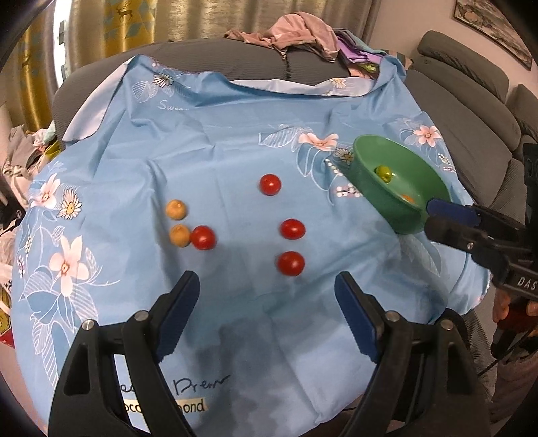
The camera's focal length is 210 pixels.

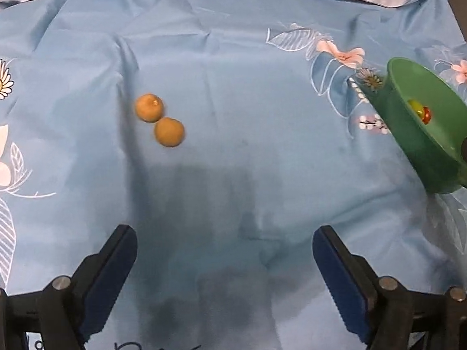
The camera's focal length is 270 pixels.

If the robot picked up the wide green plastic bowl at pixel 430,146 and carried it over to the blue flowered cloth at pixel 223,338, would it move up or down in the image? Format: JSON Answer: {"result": "down"}
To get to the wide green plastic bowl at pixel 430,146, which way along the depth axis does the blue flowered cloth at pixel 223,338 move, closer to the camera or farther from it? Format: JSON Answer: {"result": "farther"}
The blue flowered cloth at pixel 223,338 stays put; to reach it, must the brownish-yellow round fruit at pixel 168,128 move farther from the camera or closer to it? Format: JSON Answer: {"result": "closer"}
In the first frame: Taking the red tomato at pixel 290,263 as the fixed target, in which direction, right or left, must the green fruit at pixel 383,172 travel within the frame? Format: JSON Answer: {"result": "left"}
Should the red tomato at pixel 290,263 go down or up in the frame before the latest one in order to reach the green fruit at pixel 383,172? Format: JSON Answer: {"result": "up"}
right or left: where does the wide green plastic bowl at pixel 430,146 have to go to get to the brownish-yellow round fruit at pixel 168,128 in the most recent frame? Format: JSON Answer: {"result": "left"}
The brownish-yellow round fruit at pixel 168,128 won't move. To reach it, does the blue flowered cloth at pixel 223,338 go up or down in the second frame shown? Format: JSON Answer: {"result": "up"}
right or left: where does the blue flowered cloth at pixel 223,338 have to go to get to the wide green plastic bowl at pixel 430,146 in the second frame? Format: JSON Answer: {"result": "right"}
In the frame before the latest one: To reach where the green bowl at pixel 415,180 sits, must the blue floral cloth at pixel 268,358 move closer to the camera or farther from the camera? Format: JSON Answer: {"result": "farther"}
